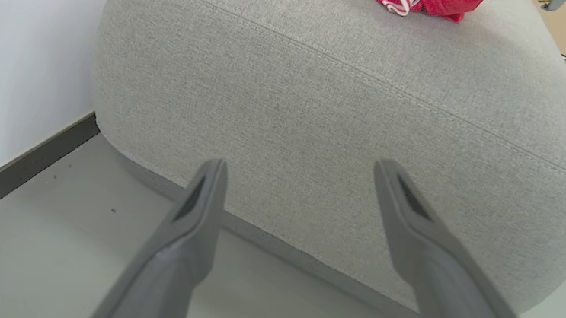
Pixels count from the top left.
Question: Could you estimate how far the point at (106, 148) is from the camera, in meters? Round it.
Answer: ~0.58 m

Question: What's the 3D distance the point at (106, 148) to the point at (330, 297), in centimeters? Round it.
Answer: ~39 cm

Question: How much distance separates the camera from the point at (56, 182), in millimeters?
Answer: ~526 mm

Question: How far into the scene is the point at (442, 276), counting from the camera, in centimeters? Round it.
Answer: ~7 cm

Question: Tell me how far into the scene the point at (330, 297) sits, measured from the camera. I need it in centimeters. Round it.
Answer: ~51 cm

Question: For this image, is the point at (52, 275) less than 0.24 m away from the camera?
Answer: no

